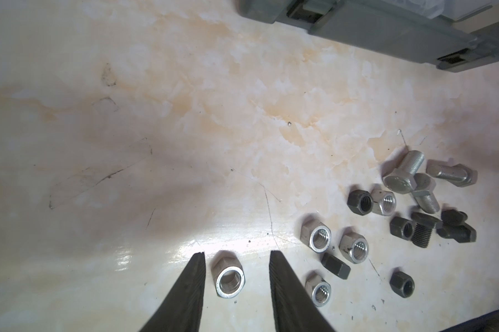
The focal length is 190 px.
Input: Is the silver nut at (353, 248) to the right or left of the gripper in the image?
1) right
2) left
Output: 1
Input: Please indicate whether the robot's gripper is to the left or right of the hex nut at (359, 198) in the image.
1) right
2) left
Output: 2
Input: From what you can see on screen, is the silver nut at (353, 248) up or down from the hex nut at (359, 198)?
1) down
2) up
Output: 1
